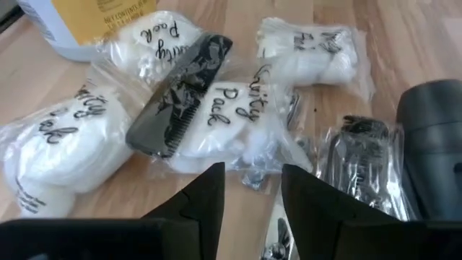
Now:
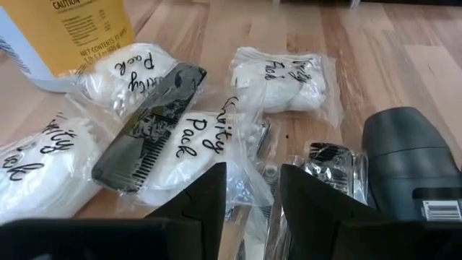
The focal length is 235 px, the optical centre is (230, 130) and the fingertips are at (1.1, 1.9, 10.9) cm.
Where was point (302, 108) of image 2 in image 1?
[332, 81]
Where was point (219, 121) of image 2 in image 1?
[253, 89]
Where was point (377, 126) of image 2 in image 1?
[414, 99]
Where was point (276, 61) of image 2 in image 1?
[305, 32]
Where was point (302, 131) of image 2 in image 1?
[330, 105]
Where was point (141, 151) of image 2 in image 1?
[171, 119]
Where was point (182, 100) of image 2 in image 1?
[210, 69]
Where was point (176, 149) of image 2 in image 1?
[207, 118]
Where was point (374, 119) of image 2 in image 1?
[411, 93]
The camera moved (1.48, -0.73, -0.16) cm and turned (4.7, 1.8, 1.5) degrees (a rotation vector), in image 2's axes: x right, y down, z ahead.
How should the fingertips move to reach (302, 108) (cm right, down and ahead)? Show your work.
Match in image 1: (332, 81)
Lens distortion: small
Without the rotation = (332, 81) rotated by (-4.7, -1.8, -1.5) degrees = (321, 99)
Shift in x = 321 - 302 = 19 px
Pixels from centre = 321 - 230 = 91 px
Depth = (focal length · move right - pixels from centre · move ahead) / shift = (235 · 1.48 - 91 · (-0.16)) / 19 = (347.8 - (-14.56)) / 19 = 362.36 / 19 = 19.1 cm
Right of the camera = (x - centre x) · depth / focal length = (302 - 230) · 19.1 / 235 = 5.9 cm
Down from the camera = (y - centre y) · depth / focal length = (108 - 130) · 19.1 / 235 = -1.8 cm
From the fingertips = (right, down, depth) - fingertips = (5.9, -1.8, 19.1) - (1.1, 1.9, 10.9) = (4.8, -3.7, 8.2) cm
Between the fingers? no
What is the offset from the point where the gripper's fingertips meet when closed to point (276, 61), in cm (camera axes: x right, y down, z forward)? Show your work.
Match in image 1: (305, 32)
Lens distortion: small
Without the rotation = (305, 32) rotated by (-4.7, -1.8, -1.5) degrees = (293, 53)
Shift in x = 293 - 276 = 17 px
Pixels from centre = 293 - 230 = 63 px
Depth = (focal length · move right - pixels from centre · move ahead) / shift = (235 · 1.48 - 63 · (-0.16)) / 17 = (347.8 - (-10.08)) / 17 = 357.88 / 17 = 21.1 cm
Right of the camera = (x - centre x) · depth / focal length = (276 - 230) · 21.1 / 235 = 4.1 cm
Down from the camera = (y - centre y) · depth / focal length = (61 - 130) · 21.1 / 235 = -6.2 cm
From the fingertips = (right, down, depth) - fingertips = (4.1, -6.2, 21.1) - (1.1, 1.9, 10.9) = (3.0, -8.1, 10.2) cm
Between the fingers? no
